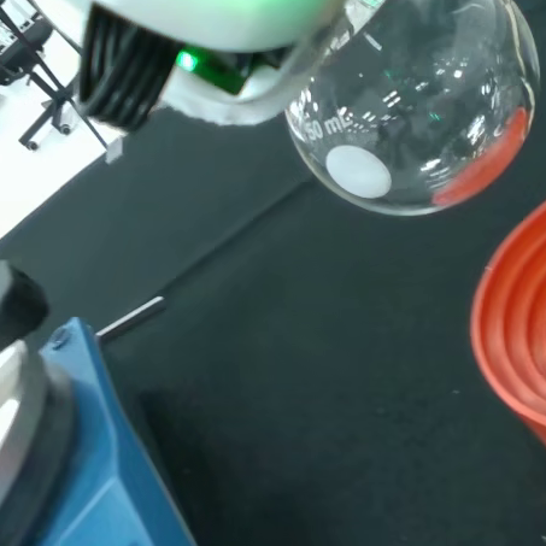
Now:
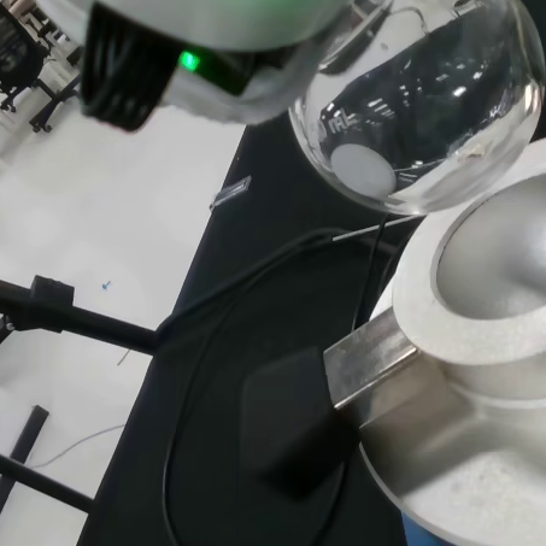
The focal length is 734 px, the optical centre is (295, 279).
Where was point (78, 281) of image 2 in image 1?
out of view
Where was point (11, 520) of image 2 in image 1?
out of view
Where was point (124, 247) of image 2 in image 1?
out of view
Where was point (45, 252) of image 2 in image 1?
out of view
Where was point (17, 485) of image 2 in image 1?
out of view
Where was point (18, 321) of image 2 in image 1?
out of view
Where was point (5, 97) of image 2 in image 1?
out of view
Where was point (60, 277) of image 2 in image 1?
out of view
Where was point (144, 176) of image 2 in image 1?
out of view
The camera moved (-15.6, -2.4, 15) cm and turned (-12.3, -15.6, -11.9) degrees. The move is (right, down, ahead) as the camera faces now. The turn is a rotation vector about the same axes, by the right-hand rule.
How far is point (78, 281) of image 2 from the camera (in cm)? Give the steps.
Same point in image 1: out of view, so can't triangulate
Depth by eye ≈ 277.8 cm
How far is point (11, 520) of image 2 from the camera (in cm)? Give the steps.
Same point in image 1: out of view, so can't triangulate
Depth by eye ≈ 199.6 cm
